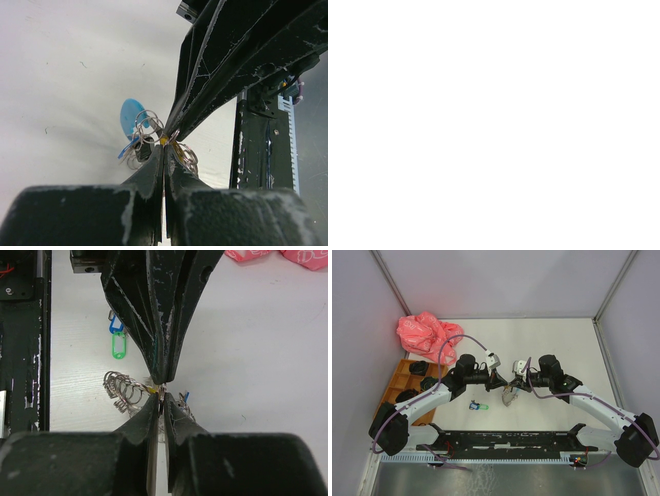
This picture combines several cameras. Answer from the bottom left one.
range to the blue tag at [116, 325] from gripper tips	23.7 cm
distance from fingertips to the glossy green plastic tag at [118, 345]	21.4 cm
